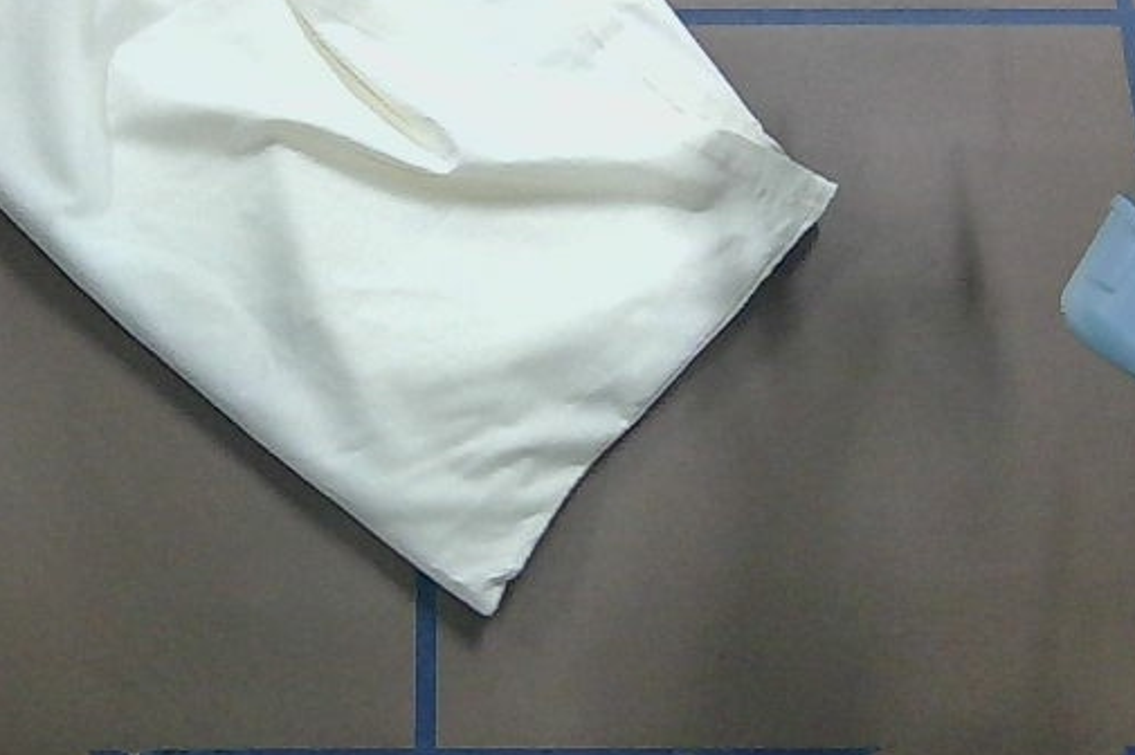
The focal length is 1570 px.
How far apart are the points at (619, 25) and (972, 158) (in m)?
0.208
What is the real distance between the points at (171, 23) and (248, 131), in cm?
8.5
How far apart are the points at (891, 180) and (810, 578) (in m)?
0.222
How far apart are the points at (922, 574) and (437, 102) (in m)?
0.351
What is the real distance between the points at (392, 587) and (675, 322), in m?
0.197
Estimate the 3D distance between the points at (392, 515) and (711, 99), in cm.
28.6
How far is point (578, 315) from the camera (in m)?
0.806
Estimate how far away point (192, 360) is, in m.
0.814
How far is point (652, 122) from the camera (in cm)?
85.3
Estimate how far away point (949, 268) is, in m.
0.851
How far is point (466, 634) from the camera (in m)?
0.778
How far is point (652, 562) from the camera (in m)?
0.792
